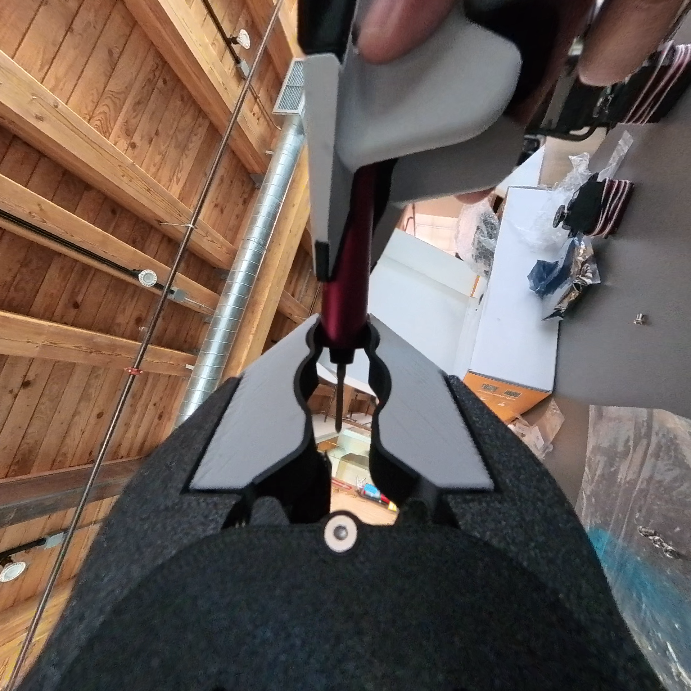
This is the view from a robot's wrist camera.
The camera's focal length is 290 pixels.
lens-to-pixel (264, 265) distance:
10.8 feet
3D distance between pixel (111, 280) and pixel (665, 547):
10.1 feet
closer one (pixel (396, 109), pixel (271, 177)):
pixel (396, 109)
